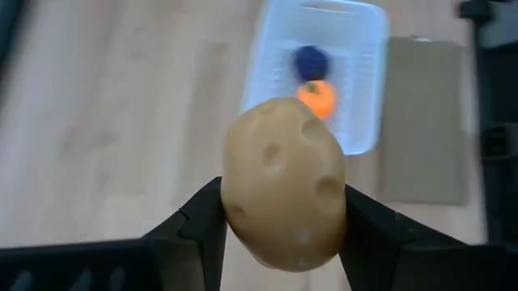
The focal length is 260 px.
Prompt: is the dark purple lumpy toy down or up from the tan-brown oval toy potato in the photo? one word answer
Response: Up.

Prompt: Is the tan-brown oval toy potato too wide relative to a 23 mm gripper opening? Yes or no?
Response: Yes.

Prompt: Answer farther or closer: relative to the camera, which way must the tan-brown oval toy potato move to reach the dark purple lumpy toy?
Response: Farther.

